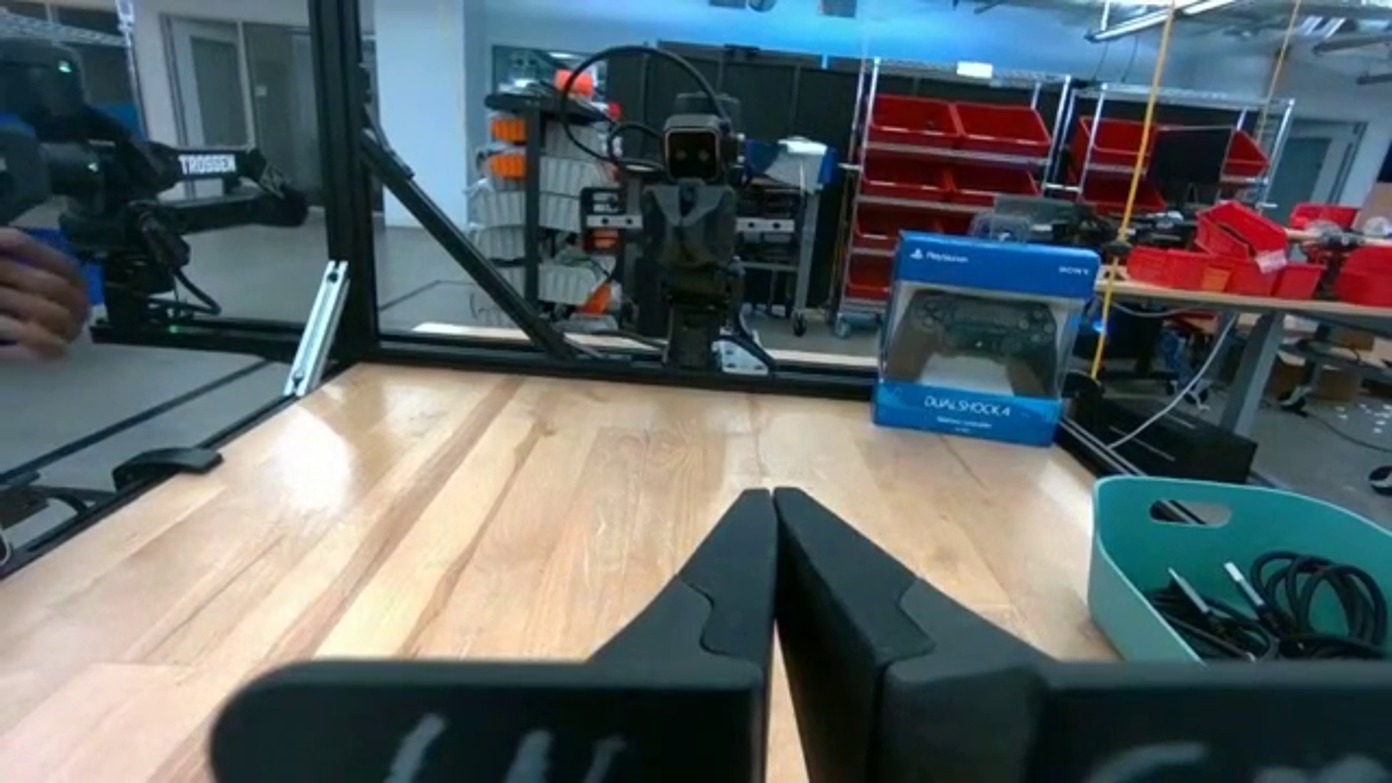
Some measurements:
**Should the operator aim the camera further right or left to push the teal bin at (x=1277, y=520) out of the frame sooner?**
left

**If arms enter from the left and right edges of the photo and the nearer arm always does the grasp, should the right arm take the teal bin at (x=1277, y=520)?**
yes

